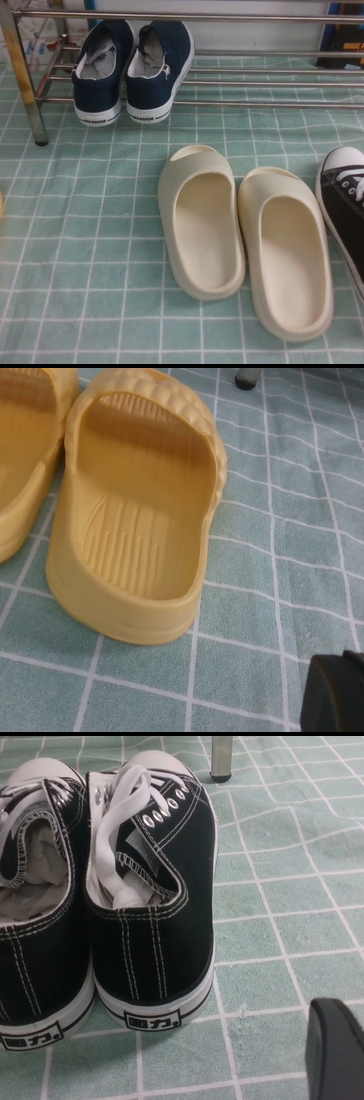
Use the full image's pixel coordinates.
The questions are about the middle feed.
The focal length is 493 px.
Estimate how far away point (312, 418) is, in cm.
47.1
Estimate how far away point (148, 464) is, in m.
0.334
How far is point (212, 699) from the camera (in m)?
0.234
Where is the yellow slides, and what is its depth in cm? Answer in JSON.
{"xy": [124, 511], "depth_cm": 29.2}
